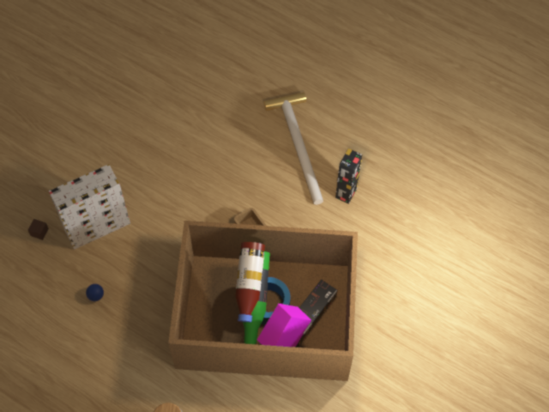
Tell me how far into the scene the box at pixel (90, 206) sits, measured from the camera. Give it in cm.

The camera sees the box at pixel (90, 206) at a depth of 230 cm.

Looking at this photo, what's the depth of point (250, 223)? Give it in cm.

Seen from the camera, point (250, 223) lies at a depth of 246 cm.

Nearer to camera: the block at pixel (284, 327), or point (123, 43)?

From the camera's viewpoint, the closer of the block at pixel (284, 327) and point (123, 43) is the block at pixel (284, 327).

Need depth of the hammer at pixel (297, 138) from the camera. Give it in cm.

The depth of the hammer at pixel (297, 138) is 255 cm.

